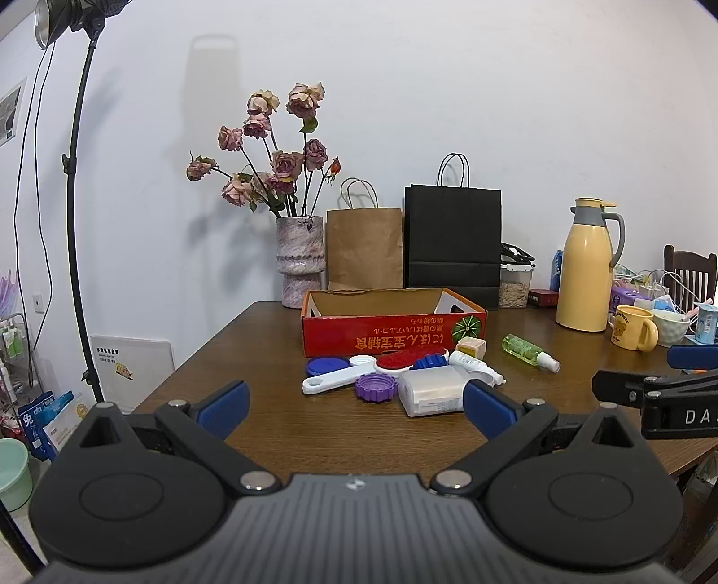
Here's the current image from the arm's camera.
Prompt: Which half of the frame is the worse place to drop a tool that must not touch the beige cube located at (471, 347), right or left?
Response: right

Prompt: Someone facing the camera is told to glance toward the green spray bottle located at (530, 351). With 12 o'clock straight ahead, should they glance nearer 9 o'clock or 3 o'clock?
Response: 9 o'clock

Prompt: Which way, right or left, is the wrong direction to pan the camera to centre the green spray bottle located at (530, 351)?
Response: left

